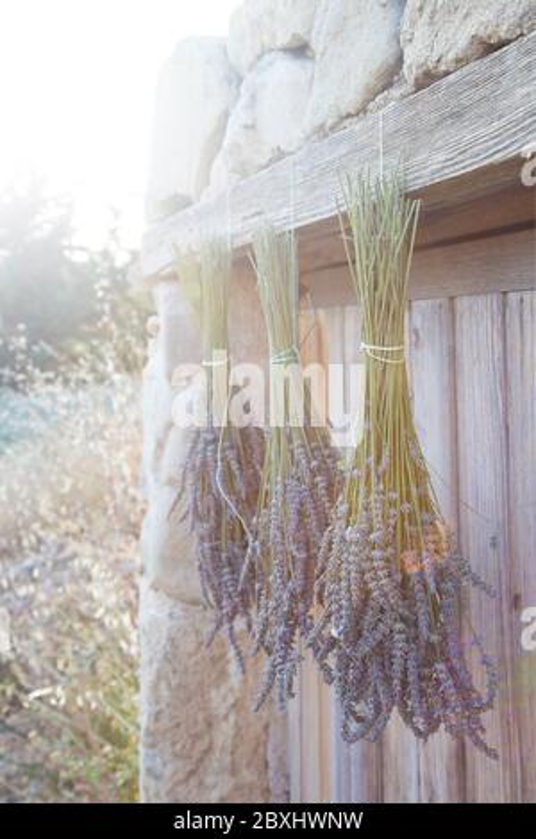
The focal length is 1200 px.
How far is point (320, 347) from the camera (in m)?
1.305
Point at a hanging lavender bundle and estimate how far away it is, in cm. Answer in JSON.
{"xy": [395, 523], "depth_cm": 90.7}
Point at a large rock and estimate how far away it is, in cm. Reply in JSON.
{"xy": [188, 124], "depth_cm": 140.2}
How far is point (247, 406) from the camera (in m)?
1.175
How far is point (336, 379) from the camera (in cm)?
126.2
